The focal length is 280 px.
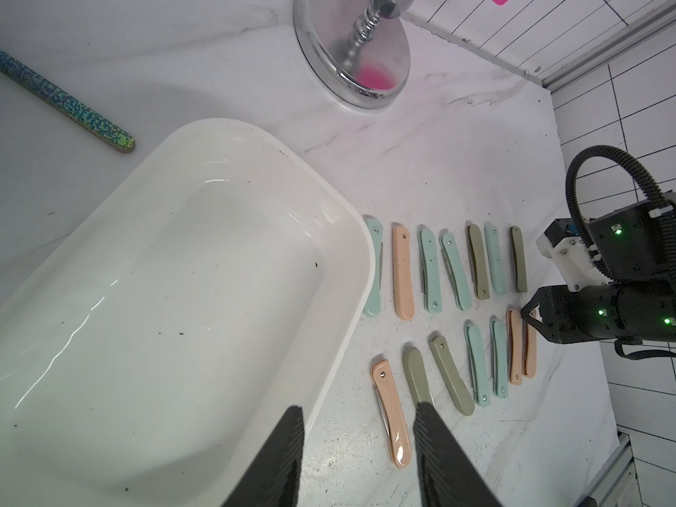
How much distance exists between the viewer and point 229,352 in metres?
0.225

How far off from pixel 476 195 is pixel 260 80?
334mm

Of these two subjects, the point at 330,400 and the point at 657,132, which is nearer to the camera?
the point at 330,400

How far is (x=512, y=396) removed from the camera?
1.335 feet

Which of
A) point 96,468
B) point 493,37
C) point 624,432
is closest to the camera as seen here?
point 96,468

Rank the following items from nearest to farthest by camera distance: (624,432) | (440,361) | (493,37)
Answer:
(440,361) → (493,37) → (624,432)

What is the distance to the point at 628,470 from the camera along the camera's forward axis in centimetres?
55.1

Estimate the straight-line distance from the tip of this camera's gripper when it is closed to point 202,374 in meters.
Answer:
0.160

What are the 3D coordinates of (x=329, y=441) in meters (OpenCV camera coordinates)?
(-0.007, 0.160, 0.259)

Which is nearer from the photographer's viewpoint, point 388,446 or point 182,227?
point 182,227

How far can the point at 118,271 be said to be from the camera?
19.8 cm

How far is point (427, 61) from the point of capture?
418 mm

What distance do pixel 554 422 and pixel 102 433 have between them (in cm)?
59.1

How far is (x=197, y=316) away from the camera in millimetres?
217

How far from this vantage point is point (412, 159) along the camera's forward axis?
1.215ft

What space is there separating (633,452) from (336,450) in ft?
2.354

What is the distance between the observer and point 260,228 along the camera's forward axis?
0.252 meters

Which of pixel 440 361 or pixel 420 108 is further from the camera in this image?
pixel 420 108

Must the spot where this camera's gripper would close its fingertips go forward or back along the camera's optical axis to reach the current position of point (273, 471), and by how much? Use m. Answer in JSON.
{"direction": "back", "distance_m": 0.029}

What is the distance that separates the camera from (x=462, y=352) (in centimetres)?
36.5

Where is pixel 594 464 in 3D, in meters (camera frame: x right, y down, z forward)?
(0.466, 0.360, 0.500)

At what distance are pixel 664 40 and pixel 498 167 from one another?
41.2cm

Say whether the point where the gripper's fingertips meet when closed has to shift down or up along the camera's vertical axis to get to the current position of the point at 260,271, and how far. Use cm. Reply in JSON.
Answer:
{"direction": "up", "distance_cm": 3.6}

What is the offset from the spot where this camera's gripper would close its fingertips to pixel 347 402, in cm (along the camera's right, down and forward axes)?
(0.7, 8.4, 17.8)

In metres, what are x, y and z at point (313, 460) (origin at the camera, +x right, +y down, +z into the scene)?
(-0.021, 0.169, 0.249)

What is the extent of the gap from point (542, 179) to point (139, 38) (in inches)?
25.63

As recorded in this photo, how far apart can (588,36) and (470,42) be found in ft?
0.834
